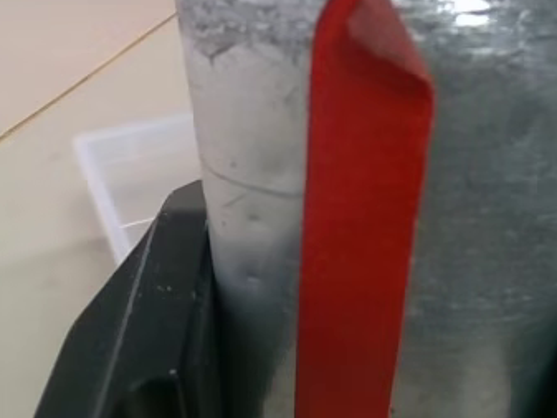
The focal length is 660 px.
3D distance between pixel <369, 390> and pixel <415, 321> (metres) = 0.009
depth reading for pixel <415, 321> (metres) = 0.060
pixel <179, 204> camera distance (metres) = 0.079
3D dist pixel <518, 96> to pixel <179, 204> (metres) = 0.042
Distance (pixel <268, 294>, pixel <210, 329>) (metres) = 0.009
